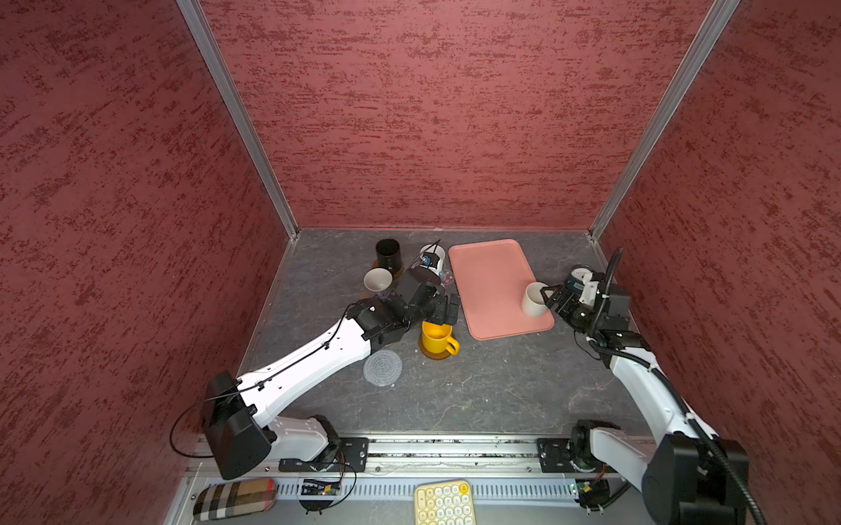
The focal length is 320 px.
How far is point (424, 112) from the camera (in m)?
0.907
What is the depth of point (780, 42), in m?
0.612
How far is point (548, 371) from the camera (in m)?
0.899
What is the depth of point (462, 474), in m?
0.743
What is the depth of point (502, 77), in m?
0.825
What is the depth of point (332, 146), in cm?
99.4
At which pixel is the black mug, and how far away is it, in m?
(388, 250), 1.040 m
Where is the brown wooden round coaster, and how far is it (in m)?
(436, 356), 0.911 m
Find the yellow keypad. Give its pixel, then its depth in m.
(447, 498), 0.691 m
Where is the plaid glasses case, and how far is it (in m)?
(258, 494), 0.687 m
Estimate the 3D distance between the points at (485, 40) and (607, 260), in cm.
88.2
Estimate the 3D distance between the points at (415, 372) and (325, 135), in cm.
75.2
